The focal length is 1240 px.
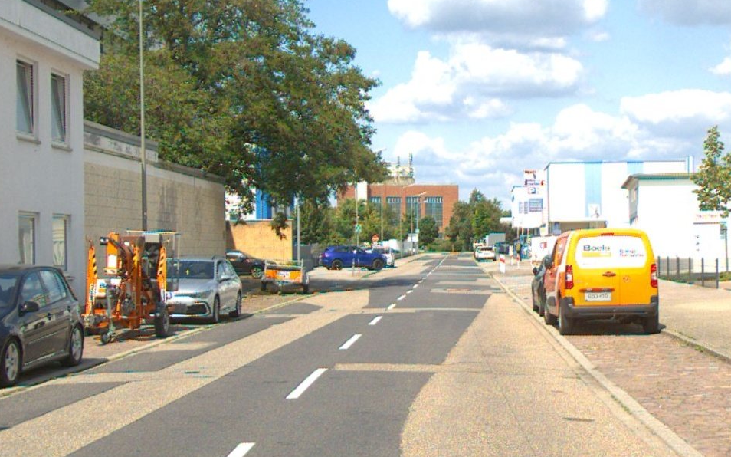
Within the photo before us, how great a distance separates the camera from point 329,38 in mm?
50775

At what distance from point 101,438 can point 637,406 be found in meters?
5.45

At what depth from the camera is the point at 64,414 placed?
43.4 ft

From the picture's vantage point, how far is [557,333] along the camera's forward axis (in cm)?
2245

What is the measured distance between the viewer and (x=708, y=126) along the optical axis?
154 feet

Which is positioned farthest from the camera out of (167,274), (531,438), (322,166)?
(322,166)

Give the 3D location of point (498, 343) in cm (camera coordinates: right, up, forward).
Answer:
(219, -180, 2031)

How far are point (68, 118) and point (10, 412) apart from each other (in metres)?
16.4

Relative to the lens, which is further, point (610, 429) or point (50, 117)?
point (50, 117)

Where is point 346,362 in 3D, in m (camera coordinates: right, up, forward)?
(-0.25, -1.75, 16.94)

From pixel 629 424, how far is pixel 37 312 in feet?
26.7

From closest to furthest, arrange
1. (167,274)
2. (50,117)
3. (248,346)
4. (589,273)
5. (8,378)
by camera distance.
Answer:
(8,378), (248,346), (589,273), (167,274), (50,117)

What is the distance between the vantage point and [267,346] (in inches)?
808

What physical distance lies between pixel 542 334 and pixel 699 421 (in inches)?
424

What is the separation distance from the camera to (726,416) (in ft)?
38.6

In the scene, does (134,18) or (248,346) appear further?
(134,18)

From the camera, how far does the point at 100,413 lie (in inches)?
512

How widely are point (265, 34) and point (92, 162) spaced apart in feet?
50.5

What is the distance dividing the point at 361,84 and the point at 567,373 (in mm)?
34596

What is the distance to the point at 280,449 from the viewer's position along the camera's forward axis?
10162 millimetres

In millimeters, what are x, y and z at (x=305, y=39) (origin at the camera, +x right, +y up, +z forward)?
(-2518, 7559, 52457)

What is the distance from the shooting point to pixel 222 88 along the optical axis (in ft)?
157

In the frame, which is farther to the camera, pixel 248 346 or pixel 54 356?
pixel 248 346
